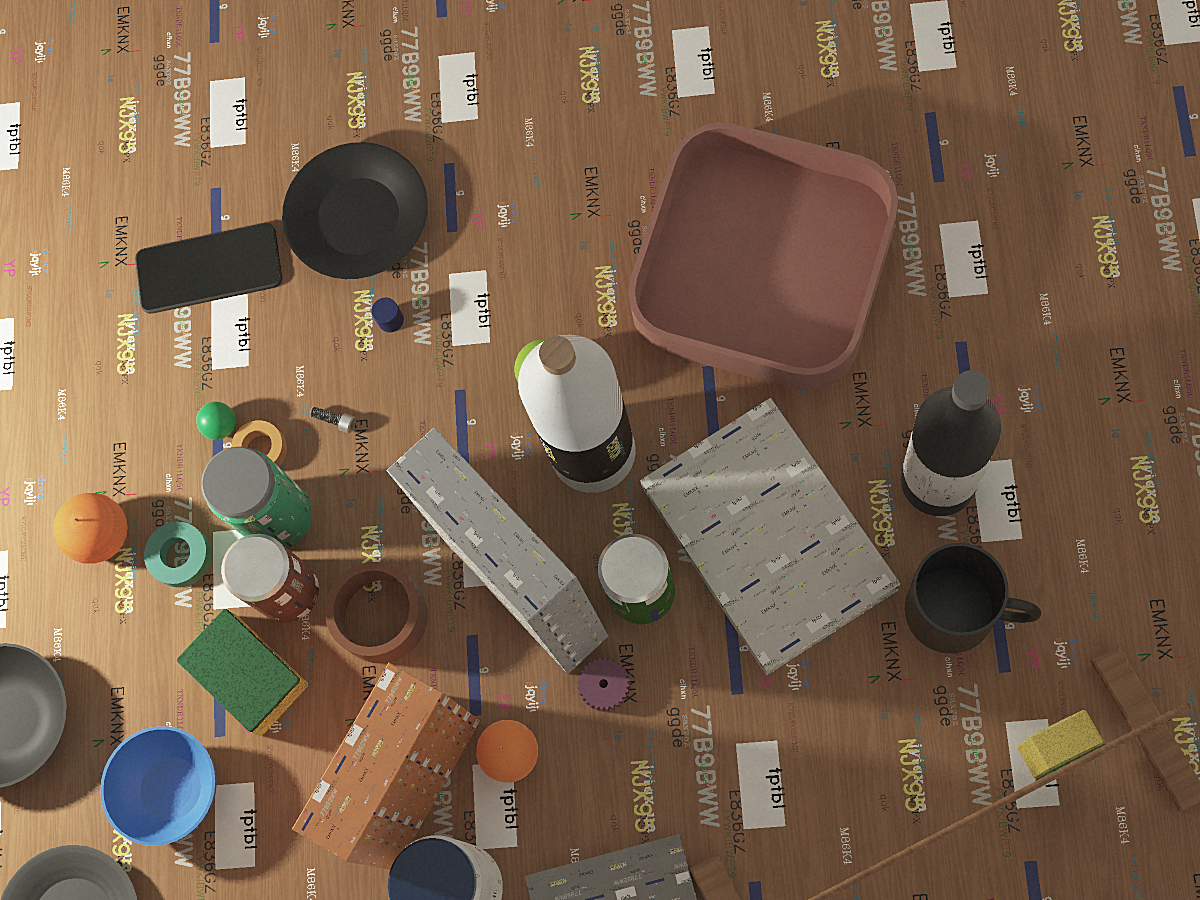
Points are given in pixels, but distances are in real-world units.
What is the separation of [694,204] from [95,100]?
27.00 inches

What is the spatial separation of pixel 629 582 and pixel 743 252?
1.336 ft

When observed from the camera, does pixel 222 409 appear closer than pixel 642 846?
No

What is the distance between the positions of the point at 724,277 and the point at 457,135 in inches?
13.26

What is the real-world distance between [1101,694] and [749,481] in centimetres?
39.3

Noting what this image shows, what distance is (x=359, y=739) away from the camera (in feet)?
4.976

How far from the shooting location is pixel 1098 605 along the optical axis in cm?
168.7

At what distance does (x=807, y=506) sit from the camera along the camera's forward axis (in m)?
1.709

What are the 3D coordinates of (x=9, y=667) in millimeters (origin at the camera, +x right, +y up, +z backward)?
(-599, -221, -1764)

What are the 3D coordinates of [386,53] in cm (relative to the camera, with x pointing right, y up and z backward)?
(-23.7, 43.9, -192.6)

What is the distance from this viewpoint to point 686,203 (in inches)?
72.42

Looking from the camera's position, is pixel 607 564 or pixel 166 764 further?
pixel 166 764

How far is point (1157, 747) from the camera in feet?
5.362

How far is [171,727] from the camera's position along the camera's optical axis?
1699 mm

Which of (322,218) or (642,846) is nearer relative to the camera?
(642,846)

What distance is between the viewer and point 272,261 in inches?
73.29

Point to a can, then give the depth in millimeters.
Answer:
(636, 578), 1614 millimeters

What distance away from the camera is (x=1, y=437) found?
1.845m
